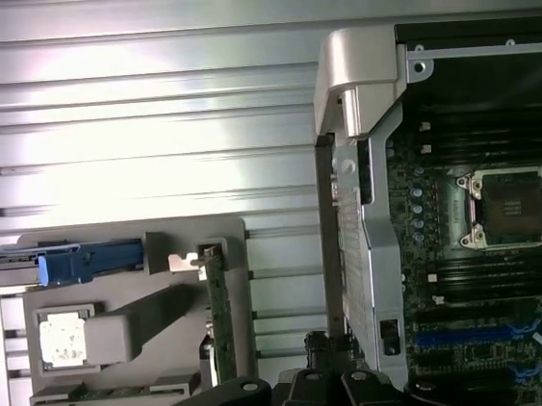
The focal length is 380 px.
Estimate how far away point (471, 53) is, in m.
0.204
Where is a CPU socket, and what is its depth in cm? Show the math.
Pixel: (512, 201)
Edges: (507, 168), (511, 248)
Span in the image = sqrt((511 - 507)**2 + (248 - 168)**2) = 80 px
True span ~ 7.5 cm
Distance from the camera = focal length * true span / span in the image = 380 * 7.5 / 80 = 35.6 cm
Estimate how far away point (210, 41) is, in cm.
36.4
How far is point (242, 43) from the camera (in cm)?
36.4
